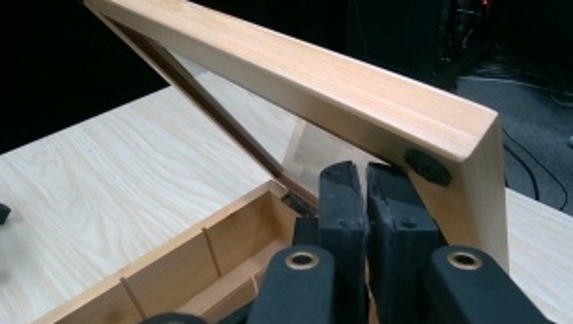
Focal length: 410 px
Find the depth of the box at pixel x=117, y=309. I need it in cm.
about 31.8 centimeters
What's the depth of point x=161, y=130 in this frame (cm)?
about 62.3 centimeters
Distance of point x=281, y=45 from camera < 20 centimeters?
yep
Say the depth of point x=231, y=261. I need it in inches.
about 15.0 inches
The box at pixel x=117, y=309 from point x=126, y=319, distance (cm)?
about 1.6 centimeters
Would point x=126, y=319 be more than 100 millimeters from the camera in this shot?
yep
